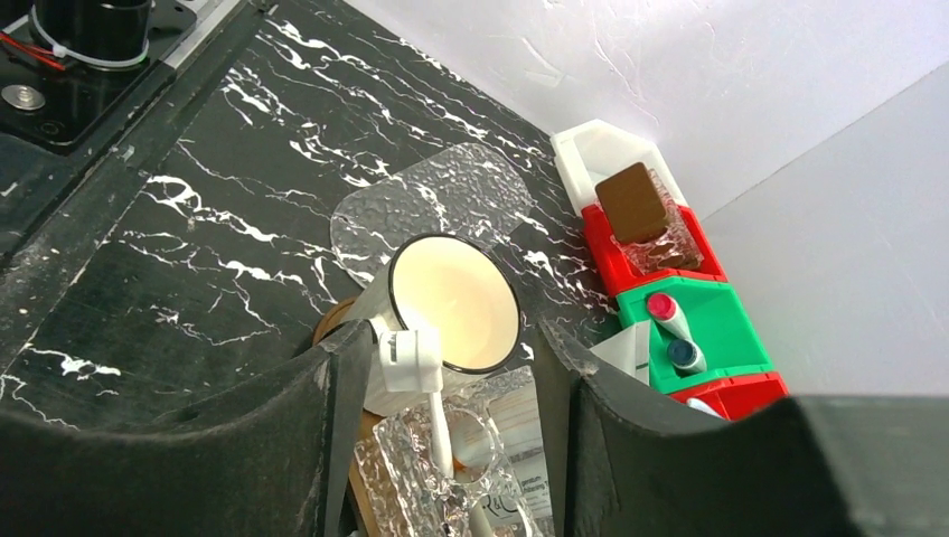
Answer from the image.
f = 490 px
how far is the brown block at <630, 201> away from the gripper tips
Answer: Estimated at 42.7 cm.
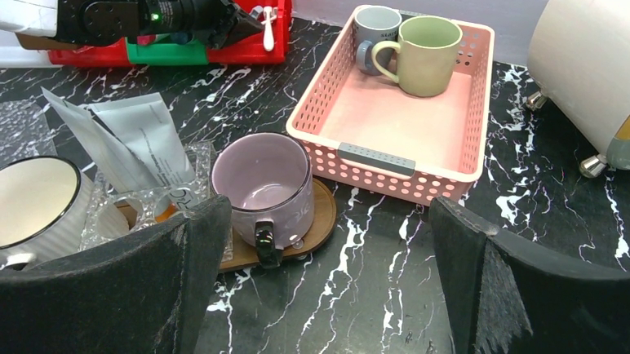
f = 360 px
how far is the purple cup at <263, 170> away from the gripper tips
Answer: Estimated at 23.3 cm.
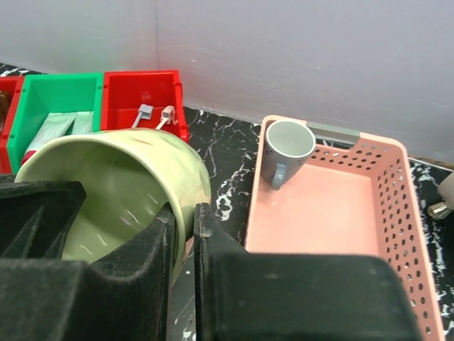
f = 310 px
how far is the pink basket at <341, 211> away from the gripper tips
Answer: Estimated at 39.0 cm.
